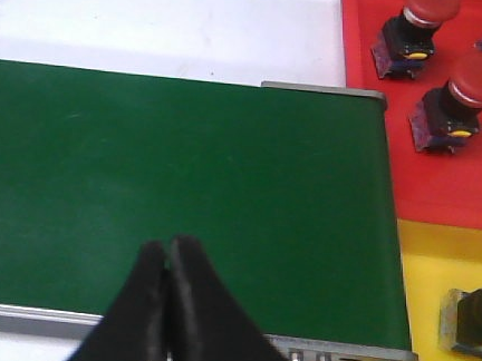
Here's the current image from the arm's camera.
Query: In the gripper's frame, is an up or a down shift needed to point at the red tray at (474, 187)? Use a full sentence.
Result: In the tool frame, the vertical direction toward the red tray at (474, 187) is down.
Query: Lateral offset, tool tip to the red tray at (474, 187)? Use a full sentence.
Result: The lateral shift required before the jaws line up with the red tray at (474, 187) is 8.2 in right.
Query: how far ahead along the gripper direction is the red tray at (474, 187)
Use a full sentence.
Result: Counting only the direction the gripper points, the red tray at (474, 187) is ahead of the jaw tips by 9.9 in.
